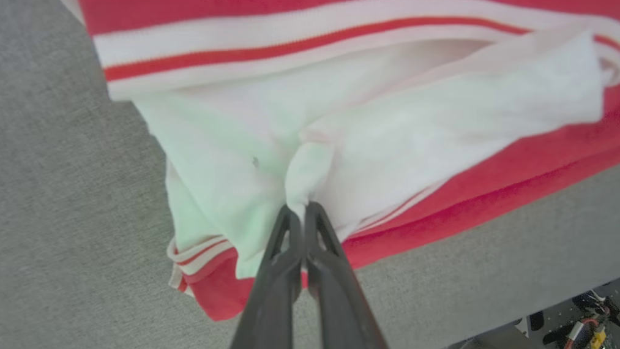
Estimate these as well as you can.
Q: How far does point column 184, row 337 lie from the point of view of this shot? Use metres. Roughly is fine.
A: It's roughly 0.17 m from the lens.
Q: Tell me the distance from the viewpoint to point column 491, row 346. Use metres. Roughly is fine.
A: About 0.41 m from the camera.
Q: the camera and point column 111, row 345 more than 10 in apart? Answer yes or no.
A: no
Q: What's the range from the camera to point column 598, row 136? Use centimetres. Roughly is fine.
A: It's about 15 cm away.
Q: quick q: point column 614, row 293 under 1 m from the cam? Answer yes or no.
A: yes
